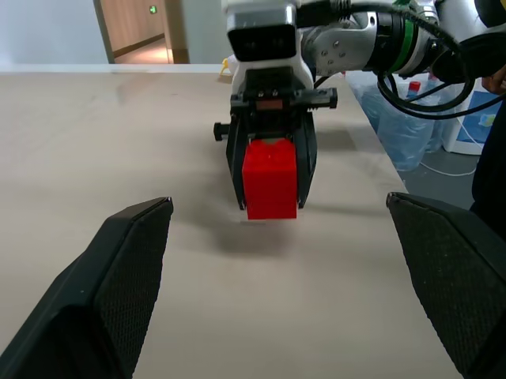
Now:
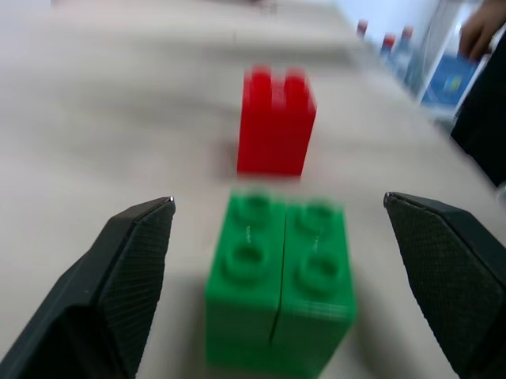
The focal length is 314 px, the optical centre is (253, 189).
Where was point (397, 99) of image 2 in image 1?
[375, 164]
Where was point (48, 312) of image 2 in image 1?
on the gripper
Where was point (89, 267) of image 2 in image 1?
on the gripper
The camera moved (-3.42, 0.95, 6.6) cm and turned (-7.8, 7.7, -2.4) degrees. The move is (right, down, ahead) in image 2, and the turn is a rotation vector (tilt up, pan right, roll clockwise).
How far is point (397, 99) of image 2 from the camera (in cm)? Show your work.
In image 1: (375, 164)
Lens distortion: small
With the camera's turn undone = (375, 164) rotated by (7.8, -7.7, 2.4) degrees = (332, 126)
Disparity in x = 332 - 397 = -65 px
Pixels from centre = 332 - 253 = 79 px
Depth = (focal length * move right - pixels from centre * move ahead) / disparity = (314 * (-3.42) - 79 * 6.6) / (-65) = (-1073.88 - 521.4) / (-65) = -1595.28 / (-65) = 24.5 cm
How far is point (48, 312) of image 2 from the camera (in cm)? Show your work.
In image 1: it moves with the camera, so can't triangulate
Estimated depth ≈ 5.5 cm
